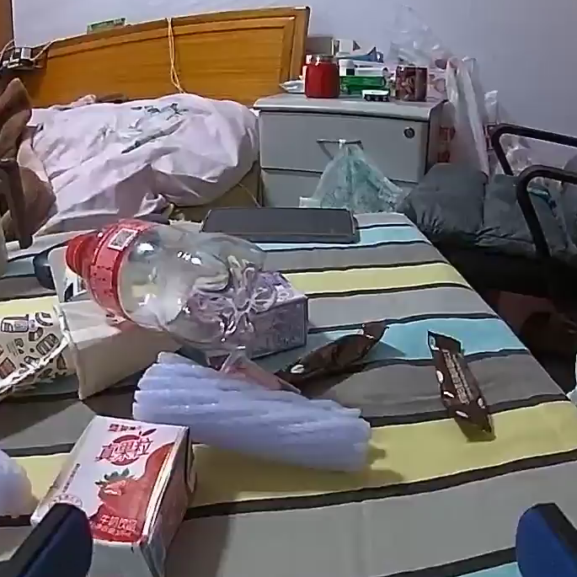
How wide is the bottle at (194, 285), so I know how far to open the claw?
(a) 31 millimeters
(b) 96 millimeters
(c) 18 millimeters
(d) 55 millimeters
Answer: d
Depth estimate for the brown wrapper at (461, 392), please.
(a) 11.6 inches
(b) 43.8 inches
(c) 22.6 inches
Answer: a
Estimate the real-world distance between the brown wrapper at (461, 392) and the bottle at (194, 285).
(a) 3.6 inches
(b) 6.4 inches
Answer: b
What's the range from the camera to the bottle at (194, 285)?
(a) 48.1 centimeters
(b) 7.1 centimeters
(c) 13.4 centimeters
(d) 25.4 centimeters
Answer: d
